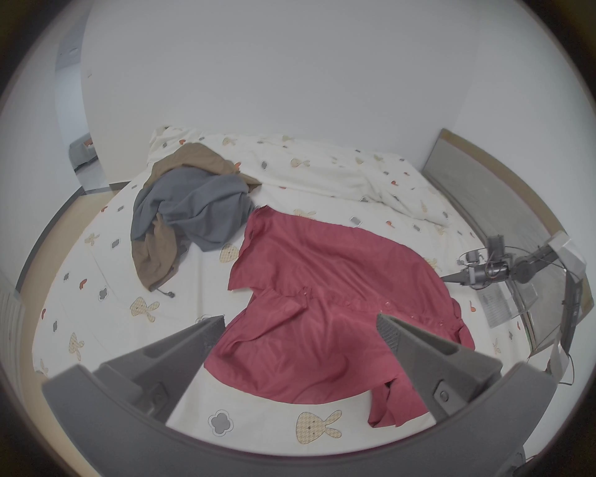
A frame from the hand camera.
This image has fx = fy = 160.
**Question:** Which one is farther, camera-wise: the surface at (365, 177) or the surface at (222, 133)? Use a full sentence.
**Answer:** Of the surface at (365, 177) and the surface at (222, 133), the more remote from the camera is the surface at (222, 133).

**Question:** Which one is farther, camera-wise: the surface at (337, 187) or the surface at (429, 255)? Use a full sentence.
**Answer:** Of the surface at (337, 187) and the surface at (429, 255), the more remote from the camera is the surface at (337, 187).

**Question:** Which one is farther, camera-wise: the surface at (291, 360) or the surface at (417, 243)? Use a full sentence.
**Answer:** Of the surface at (291, 360) and the surface at (417, 243), the more remote from the camera is the surface at (417, 243).

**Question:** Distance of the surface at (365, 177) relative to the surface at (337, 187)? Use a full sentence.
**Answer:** The surface at (365, 177) lies at a distance from the surface at (337, 187) of about 12.6 cm.

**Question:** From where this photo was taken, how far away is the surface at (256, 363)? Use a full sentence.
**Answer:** Along the camera's viewing axis, the surface at (256, 363) is 23.2 cm out.

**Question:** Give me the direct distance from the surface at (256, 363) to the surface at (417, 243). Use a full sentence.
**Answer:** The 3D distance between the surface at (256, 363) and the surface at (417, 243) comes to 61.1 cm.

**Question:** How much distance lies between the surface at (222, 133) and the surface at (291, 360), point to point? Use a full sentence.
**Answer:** The 3D distance between the surface at (222, 133) and the surface at (291, 360) comes to 119.3 cm.

